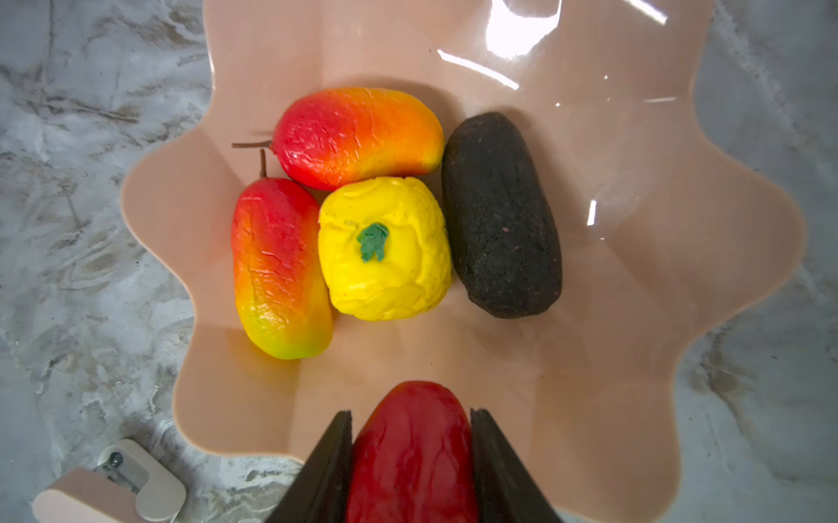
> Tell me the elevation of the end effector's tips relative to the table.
The tool tip's height over the table is 8.4 centimeters.
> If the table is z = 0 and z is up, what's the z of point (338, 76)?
Point (338, 76) is 2.7 centimeters above the table.
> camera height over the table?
The camera is 17.9 centimeters above the table.
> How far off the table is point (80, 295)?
Relative to the table, the height of point (80, 295) is 0.0 centimeters.
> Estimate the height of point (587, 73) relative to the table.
Relative to the table, the height of point (587, 73) is 3.9 centimeters.
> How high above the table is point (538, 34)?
Measured up from the table, point (538, 34) is at 3.9 centimeters.
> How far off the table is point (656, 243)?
Measured up from the table, point (656, 243) is at 4.2 centimeters.
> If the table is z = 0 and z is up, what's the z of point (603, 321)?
Point (603, 321) is 3.4 centimeters above the table.
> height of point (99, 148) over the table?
Relative to the table, the height of point (99, 148) is 0.0 centimeters.
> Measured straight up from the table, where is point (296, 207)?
Relative to the table, the height of point (296, 207) is 5.4 centimeters.
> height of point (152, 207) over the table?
Relative to the table, the height of point (152, 207) is 6.2 centimeters.
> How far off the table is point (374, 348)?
Measured up from the table, point (374, 348) is at 1.7 centimeters.
